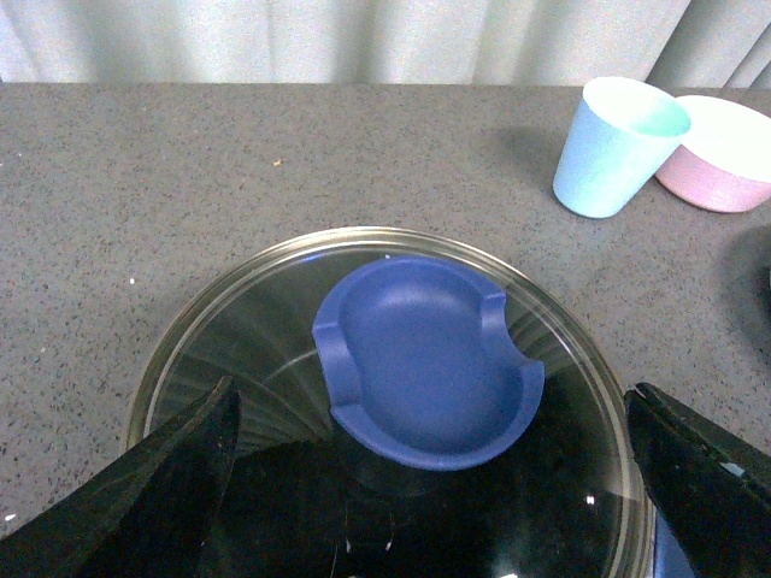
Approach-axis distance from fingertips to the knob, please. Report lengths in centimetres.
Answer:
2.3 cm
